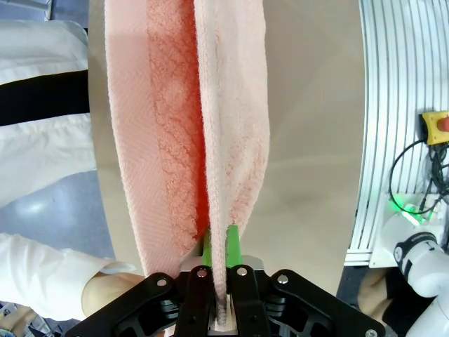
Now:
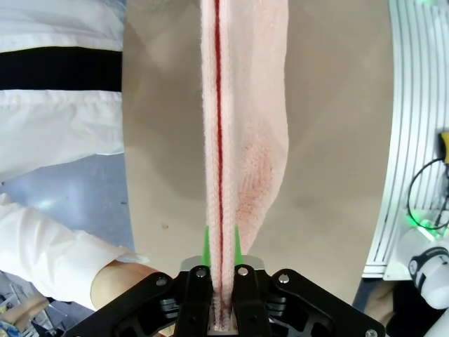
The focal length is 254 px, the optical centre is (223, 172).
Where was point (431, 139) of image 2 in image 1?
[412, 120]
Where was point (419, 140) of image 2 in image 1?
[399, 122]
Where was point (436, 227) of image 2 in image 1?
[421, 211]
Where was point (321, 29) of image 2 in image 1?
[284, 12]
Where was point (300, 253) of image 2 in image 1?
[276, 245]
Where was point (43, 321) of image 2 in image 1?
[40, 325]
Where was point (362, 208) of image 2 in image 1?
[338, 196]
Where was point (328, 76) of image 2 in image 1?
[293, 60]
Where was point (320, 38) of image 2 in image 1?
[283, 22]
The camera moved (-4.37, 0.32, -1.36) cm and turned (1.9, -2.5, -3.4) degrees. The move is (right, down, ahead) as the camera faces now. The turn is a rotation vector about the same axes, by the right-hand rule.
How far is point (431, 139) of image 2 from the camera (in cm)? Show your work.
Same point in image 1: (412, 120)
Lens distortion: too large to triangulate
Estimated depth: about 51.9 cm
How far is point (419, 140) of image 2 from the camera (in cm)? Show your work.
Same point in image 1: (399, 122)
Lens distortion: too large to triangulate
Estimated depth: about 53.0 cm
